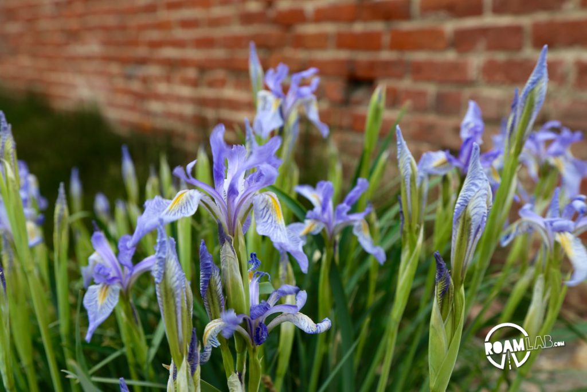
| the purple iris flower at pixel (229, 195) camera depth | 43.9cm. |
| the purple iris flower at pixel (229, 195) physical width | 6.4cm. |
